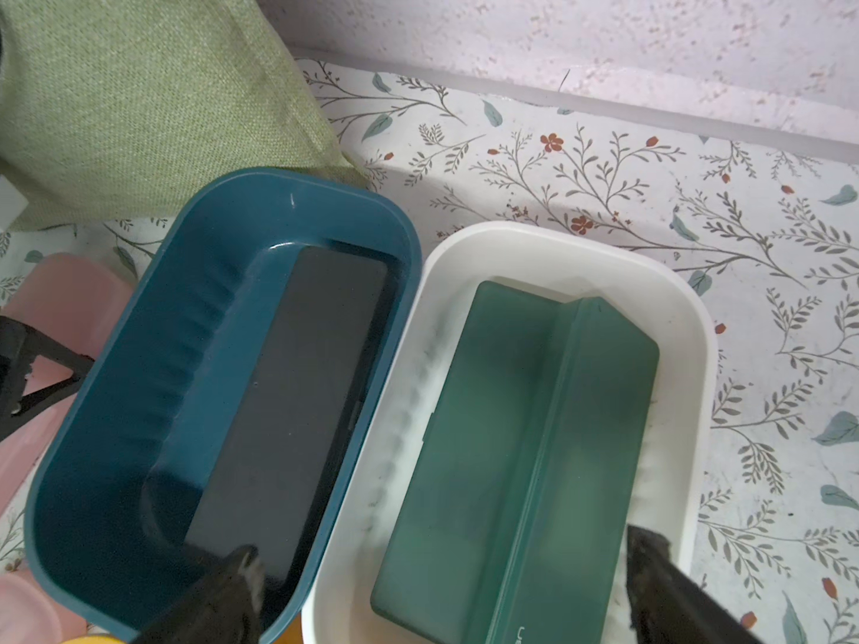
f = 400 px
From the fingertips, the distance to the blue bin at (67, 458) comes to 0.243 meters.
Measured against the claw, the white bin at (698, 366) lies right.
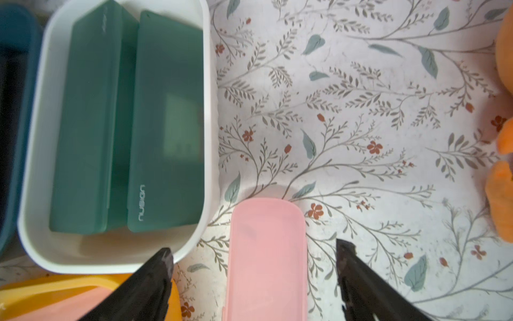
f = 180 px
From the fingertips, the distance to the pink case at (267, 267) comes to 0.104 meters.
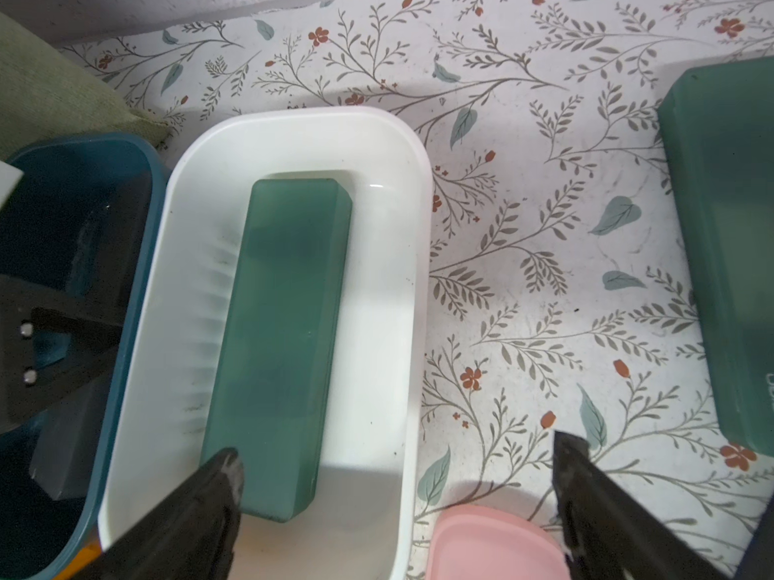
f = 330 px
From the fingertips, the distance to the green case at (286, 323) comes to 0.139 meters.
